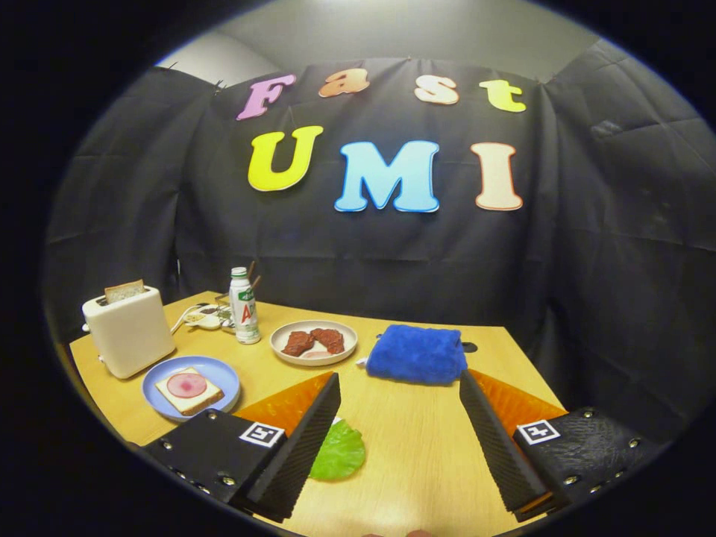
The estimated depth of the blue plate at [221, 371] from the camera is 38 centimetres.
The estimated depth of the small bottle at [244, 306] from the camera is 54 centimetres.
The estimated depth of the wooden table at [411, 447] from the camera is 23 centimetres.
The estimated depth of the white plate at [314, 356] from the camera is 50 centimetres.
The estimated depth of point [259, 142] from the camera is 86 centimetres.
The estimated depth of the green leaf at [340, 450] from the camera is 22 centimetres.
